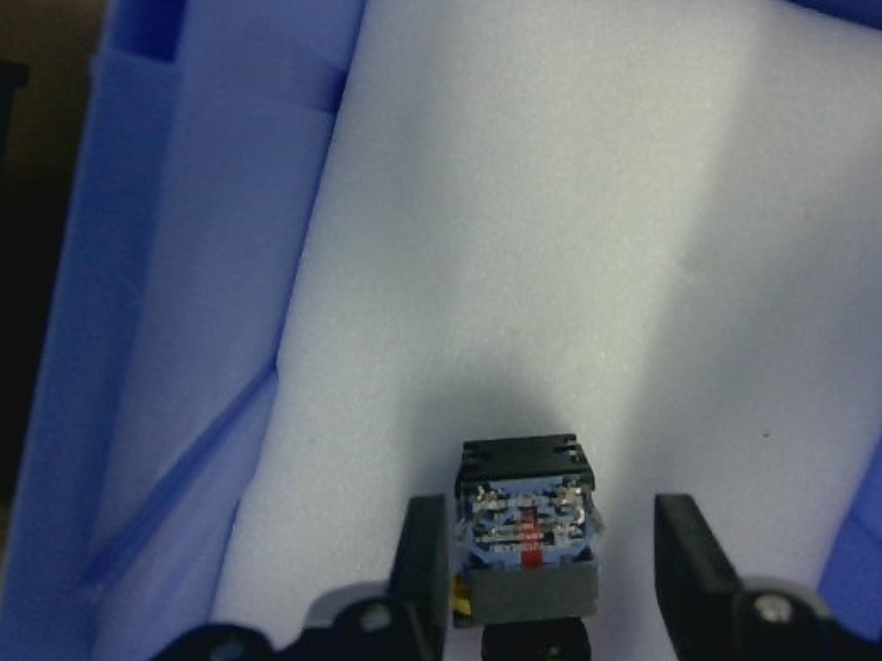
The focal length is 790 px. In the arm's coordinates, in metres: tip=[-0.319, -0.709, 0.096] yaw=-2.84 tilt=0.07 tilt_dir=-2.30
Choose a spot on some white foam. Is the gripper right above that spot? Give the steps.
White foam: at (636, 209)
Where the gripper would land: (530, 476)
Offset right in the picture ≈ 0.032 m
Offset up in the picture ≈ 0.066 m
Picture right, in the arm's axes = (cos(yaw), sin(yaw)) = (cos(-2.84), sin(-2.84)) = (-0.955, -0.297)
Picture up, in the arm's axes = (-sin(yaw), cos(yaw)) = (0.297, -0.955)
Move = offset right × picture right + offset up × picture up = 0.032 × (-0.955, -0.297) + 0.066 × (0.297, -0.955) = (-0.011, -0.073) m
Goal = tip + move = (-0.319, -0.709) + (-0.011, -0.073) = (-0.330, -0.782) m
Distance to move = √((-0.011)² + (-0.073)²) = 0.074 m
Lined up (within 0.02 m)? 0.074 ≥ 0.02, so no
